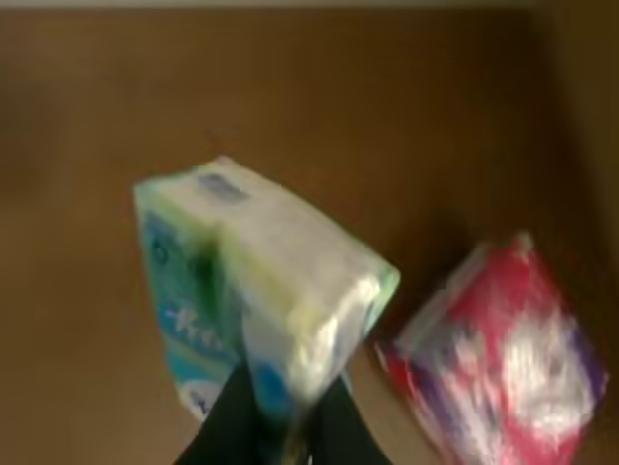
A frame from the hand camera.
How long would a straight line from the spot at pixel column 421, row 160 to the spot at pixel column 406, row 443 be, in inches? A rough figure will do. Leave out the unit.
8
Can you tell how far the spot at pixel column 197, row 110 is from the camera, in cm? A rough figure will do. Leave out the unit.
27
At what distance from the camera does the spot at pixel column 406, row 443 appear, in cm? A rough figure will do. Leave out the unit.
30
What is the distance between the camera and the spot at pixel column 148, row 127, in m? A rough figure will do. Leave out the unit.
0.25
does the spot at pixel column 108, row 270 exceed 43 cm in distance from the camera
No.
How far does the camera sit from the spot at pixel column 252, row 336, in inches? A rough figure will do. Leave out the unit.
3
